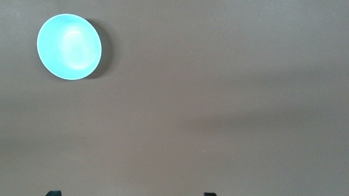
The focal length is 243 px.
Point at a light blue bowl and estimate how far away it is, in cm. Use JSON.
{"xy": [69, 45], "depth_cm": 48.4}
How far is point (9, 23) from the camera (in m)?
0.475
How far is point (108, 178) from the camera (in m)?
0.578
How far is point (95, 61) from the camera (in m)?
0.474
